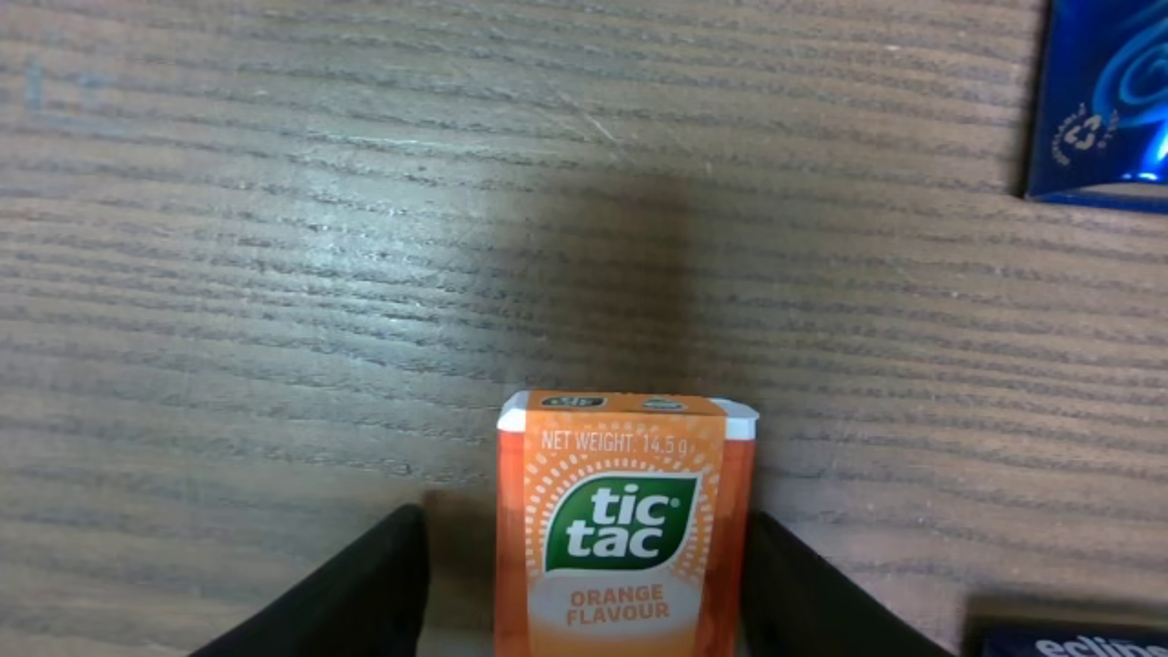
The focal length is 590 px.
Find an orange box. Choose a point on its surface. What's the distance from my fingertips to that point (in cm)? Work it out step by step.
Where the fingertips would meet: at (572, 549), depth ≈ 9.6 cm
Orange box: at (626, 466), depth ≈ 8.4 cm
Ahead = object depth - fingertip depth = 8.4 - 9.6 = -1.2 cm
Right of the fingertips ≈ 0.8 cm
Down from the fingertips ≈ -1.6 cm
Straight-line distance = √(ahead² + right² + down²) = √((-1.2)² + 0.8² + (-1.6)²) = 2.2 cm
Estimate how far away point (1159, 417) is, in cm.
10.7
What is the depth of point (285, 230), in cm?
9.4
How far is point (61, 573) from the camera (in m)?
0.096
